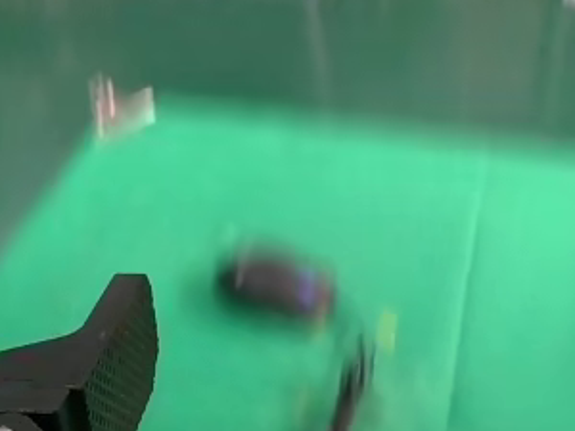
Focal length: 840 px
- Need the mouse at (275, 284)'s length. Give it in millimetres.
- 92 millimetres
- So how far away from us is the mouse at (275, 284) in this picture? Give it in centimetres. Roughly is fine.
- 60 centimetres
